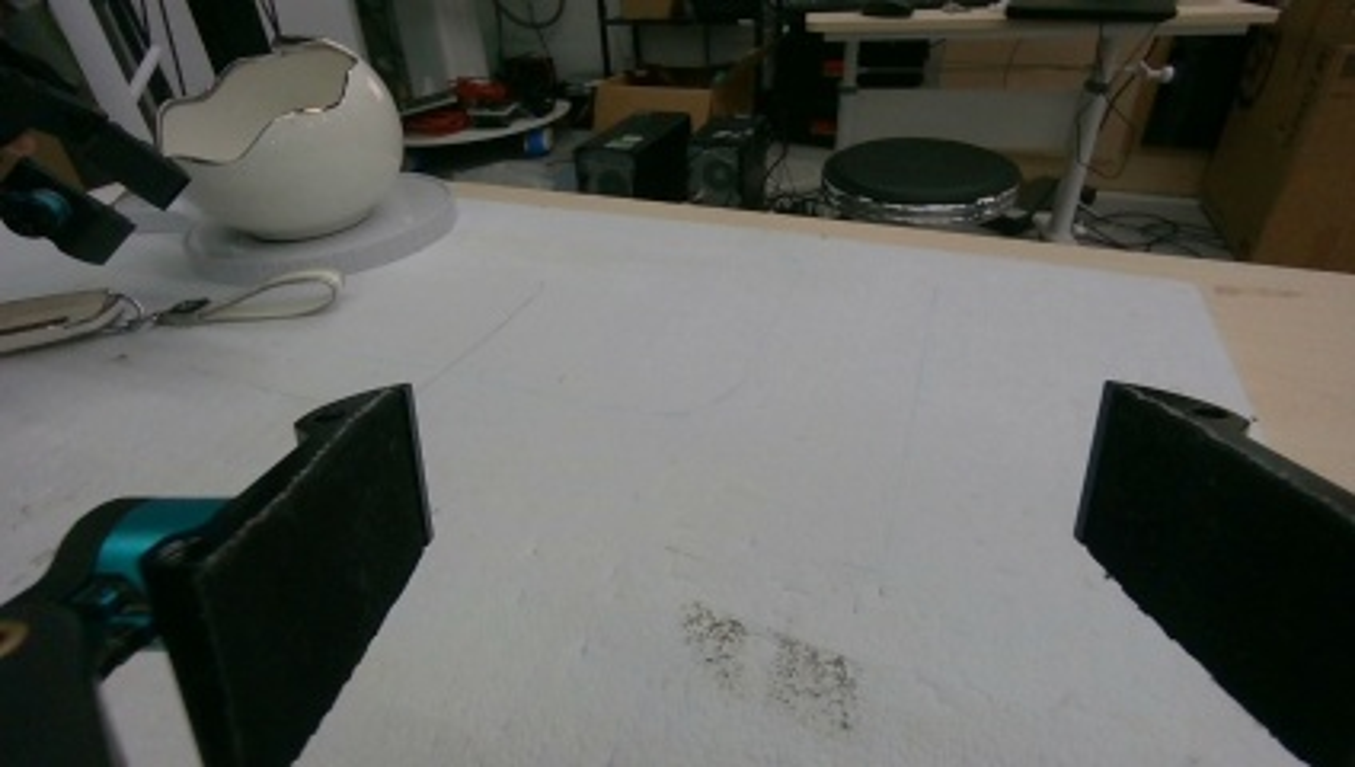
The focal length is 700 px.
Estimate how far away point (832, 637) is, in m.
0.193
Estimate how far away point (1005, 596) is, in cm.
20.2
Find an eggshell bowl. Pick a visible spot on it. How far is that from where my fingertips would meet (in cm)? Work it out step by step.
Where the fingertips would meet: at (731, 423), depth: about 11.2 cm
Eggshell bowl: at (286, 142), depth: about 37.3 cm
Ahead = object depth - fingertip depth = 37.3 - 11.2 = 26.1 cm
Right of the fingertips: about -22.0 cm
Down from the fingertips: about -13.6 cm
Total distance = sqrt(ahead^2 + right^2 + down^2) = sqrt(26.1^2 + (-22.0)^2 + (-13.6)^2) = 36.7 cm
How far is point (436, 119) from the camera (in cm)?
274.4
